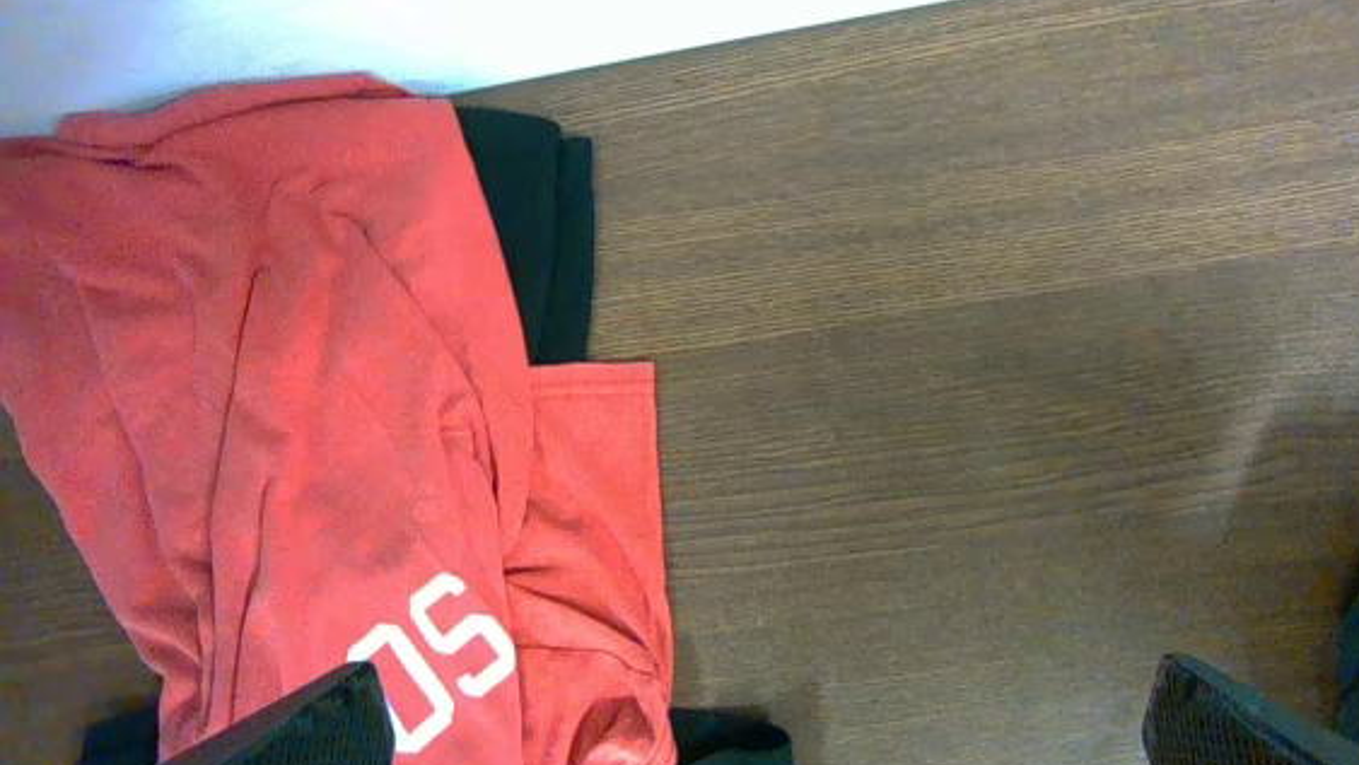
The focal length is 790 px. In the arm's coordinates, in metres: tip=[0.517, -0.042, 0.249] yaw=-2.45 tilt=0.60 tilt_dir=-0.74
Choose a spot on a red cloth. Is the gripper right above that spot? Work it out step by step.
Red cloth: pixel (346, 491)
Going straight down, the gripper lands at: (823, 583)
Gap right in the image ≈ -0.205 m
Gap up in the image ≈ 0.036 m
Image right, in the arm's axes = (cos(yaw), sin(yaw)) = (cos(-2.45), sin(-2.45)) = (-0.770, -0.638)
Image up, in the arm's axes = (-sin(yaw), cos(yaw)) = (0.638, -0.770)
Move = gap right × image right + gap up × image up = -0.205 × (-0.770, -0.638) + 0.036 × (0.638, -0.770) = (0.181, 0.103) m
Goal = tip + move = (0.517, -0.042) + (0.181, 0.103) = (0.698, 0.061) m
Length of the move = √(0.181² + 0.103²) = 0.208 m
Lined up (within 0.02 m)? 0.208 ≥ 0.02, so no
